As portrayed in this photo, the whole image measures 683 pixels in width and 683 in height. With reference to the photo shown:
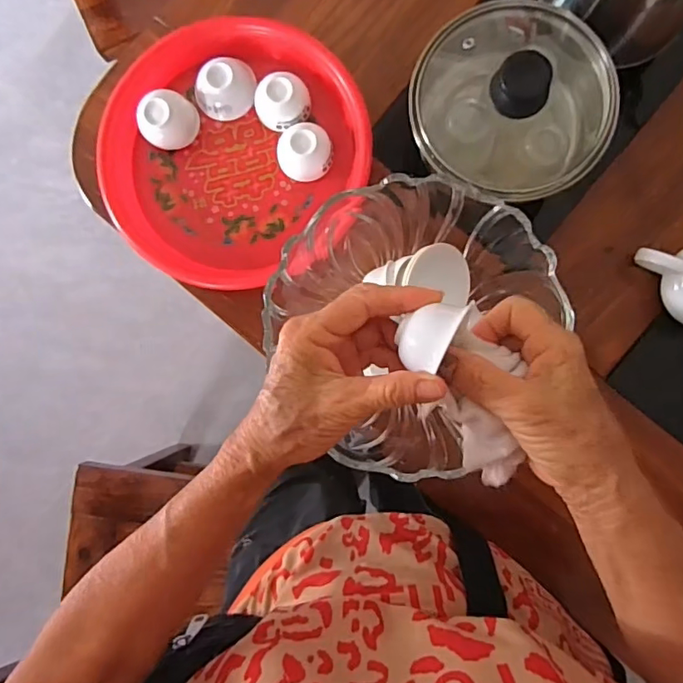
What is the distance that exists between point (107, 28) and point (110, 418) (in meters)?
0.808

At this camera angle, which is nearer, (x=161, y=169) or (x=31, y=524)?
(x=161, y=169)

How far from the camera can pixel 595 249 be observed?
1.661 ft

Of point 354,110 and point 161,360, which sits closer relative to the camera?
point 354,110

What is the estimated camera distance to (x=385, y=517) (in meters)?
0.448

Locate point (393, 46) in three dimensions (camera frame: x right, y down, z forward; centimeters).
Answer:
(5.1, -29.0, 52.2)

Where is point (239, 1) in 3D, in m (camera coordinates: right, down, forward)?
(-0.105, -0.352, 0.547)

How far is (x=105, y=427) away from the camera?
1243mm

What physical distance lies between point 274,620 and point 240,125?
1.440 feet

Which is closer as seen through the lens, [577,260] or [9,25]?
[577,260]

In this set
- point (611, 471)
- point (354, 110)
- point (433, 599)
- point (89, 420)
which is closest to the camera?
point (611, 471)

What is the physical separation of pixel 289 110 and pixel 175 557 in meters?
0.402

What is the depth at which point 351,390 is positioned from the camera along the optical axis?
281 mm

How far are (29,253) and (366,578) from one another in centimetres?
122.9

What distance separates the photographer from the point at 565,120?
47.2 cm

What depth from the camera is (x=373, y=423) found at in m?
0.464

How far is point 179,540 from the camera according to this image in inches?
11.47

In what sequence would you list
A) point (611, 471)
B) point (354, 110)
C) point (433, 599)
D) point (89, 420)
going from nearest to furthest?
point (611, 471) < point (433, 599) < point (354, 110) < point (89, 420)

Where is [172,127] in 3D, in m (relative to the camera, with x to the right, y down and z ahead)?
(-0.162, -0.205, 0.507)

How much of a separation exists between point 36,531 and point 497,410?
130.7cm

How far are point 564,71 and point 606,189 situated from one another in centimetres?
11.7

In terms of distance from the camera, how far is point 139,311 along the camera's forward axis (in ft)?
4.120

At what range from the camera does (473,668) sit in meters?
0.270
